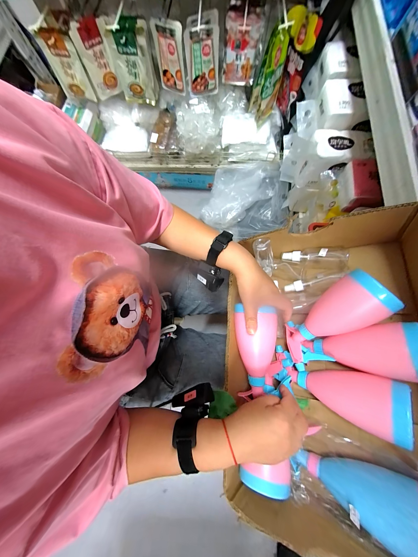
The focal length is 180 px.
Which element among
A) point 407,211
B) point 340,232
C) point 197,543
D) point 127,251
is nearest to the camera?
point 127,251

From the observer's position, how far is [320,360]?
1.106 feet

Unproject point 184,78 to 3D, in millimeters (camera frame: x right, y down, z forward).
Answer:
(-96, -783, 707)

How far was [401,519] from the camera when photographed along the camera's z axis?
0.220m

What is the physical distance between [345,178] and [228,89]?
66.4 cm

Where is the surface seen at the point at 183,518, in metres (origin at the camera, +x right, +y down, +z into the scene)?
(-0.101, 0.941, 0.707)

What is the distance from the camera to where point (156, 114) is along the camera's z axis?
85.1 centimetres

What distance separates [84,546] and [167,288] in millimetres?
1124

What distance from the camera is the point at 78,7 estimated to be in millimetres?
682

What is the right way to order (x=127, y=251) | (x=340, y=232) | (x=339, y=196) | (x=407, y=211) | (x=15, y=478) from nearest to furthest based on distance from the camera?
(x=15, y=478) < (x=127, y=251) < (x=407, y=211) < (x=340, y=232) < (x=339, y=196)

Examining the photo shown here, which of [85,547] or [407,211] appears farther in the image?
[85,547]

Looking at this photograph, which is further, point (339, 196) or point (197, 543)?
point (197, 543)

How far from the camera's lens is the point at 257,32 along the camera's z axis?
0.650 metres

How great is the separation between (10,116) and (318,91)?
2.842 ft

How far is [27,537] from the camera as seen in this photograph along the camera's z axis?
0.150 m

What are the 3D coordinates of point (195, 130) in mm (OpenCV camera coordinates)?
(-58, -632, 768)

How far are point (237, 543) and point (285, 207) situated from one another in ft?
4.353

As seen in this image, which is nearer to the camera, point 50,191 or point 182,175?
point 50,191

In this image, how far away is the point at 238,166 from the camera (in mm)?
874

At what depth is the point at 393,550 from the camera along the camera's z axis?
0.696 feet

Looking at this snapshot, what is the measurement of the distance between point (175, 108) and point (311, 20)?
539mm

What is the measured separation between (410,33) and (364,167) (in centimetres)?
25.0

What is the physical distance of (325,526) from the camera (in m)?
0.256
